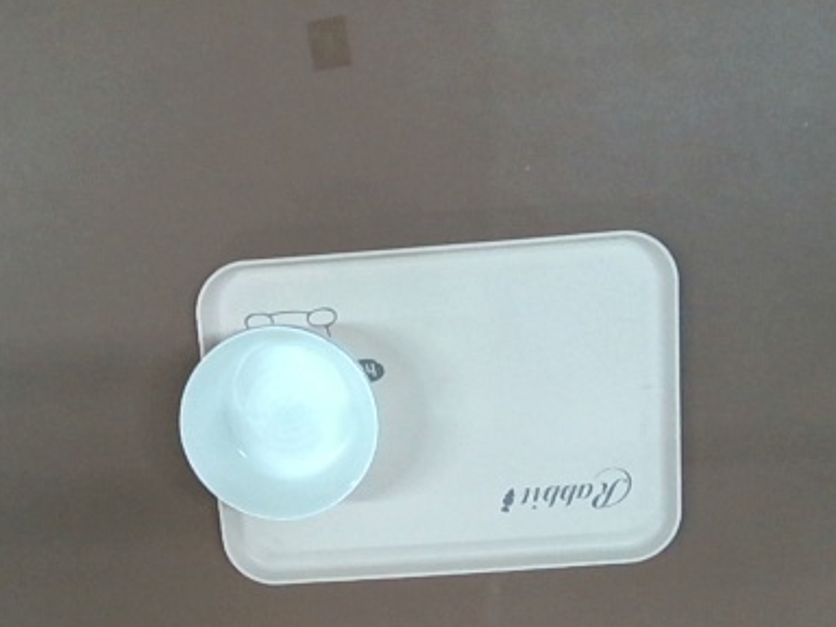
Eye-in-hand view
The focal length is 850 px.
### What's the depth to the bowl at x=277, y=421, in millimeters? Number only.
545

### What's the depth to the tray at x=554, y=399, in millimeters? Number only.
550

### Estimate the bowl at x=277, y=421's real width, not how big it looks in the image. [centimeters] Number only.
12.0

